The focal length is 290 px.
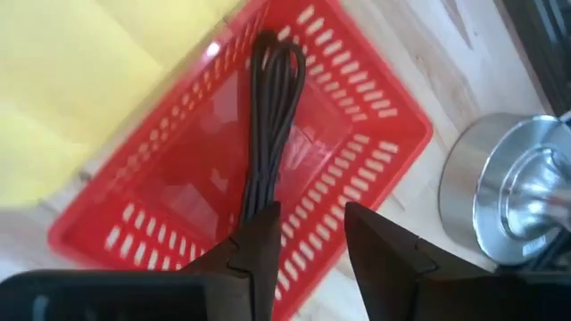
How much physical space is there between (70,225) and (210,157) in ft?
0.264

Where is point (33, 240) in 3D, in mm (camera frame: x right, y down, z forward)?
(-138, 43, 156)

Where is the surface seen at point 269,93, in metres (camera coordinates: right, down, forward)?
(-0.009, -0.037, 0.154)

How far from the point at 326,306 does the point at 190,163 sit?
0.156m

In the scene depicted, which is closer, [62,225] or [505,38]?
[62,225]

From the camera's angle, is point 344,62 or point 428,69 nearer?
point 344,62

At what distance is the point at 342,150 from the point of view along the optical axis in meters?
0.199

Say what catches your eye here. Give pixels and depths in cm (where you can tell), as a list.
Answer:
- black cord (267, 116)
- red basket (375, 169): 17.0 cm

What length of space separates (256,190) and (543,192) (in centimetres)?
21.7

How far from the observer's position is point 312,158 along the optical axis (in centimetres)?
19.8

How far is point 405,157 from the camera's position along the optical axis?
0.160 metres

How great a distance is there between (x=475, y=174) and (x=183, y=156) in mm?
215

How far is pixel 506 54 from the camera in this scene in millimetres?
244

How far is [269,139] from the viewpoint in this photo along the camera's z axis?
16.1 cm

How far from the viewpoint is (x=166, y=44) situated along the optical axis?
159mm

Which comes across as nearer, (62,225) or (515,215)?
(62,225)

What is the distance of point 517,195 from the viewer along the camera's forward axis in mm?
221

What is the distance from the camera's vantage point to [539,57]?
0.247 meters
